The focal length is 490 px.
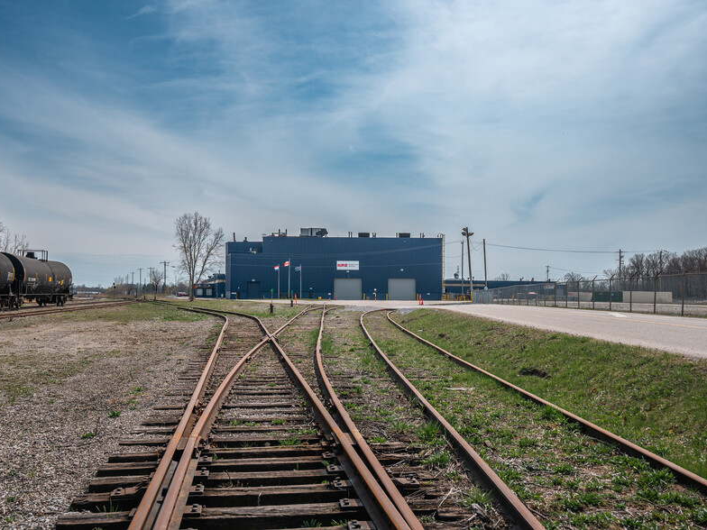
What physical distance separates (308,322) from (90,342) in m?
10.4

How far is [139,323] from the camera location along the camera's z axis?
22.3m

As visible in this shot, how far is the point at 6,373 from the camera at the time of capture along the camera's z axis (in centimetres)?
940

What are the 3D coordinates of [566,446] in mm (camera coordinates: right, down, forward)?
(2417, 2063, 5596)

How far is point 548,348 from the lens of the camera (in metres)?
11.8

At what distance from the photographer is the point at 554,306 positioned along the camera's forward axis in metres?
34.1

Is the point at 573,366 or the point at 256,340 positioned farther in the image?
the point at 256,340

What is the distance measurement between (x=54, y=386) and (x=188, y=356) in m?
3.82

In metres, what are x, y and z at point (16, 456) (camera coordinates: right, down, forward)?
(-3.42, 1.95, 4.91)

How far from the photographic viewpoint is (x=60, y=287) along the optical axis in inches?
1449

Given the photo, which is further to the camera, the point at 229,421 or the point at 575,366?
the point at 575,366

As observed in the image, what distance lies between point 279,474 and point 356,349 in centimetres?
938

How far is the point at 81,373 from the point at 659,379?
10.5m

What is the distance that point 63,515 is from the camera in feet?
11.7

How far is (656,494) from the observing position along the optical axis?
169 inches

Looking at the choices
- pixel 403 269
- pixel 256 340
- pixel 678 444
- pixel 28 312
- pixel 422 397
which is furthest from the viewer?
pixel 403 269

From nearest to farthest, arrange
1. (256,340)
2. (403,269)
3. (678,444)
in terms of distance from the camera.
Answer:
(678,444) → (256,340) → (403,269)

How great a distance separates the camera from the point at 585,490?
4445 mm

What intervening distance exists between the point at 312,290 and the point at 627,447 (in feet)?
232

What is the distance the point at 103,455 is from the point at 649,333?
530 inches

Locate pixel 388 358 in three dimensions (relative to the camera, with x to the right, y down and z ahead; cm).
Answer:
(83, 225, 1180)

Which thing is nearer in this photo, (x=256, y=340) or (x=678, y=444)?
(x=678, y=444)

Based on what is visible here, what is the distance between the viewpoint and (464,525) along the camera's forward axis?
3600 mm
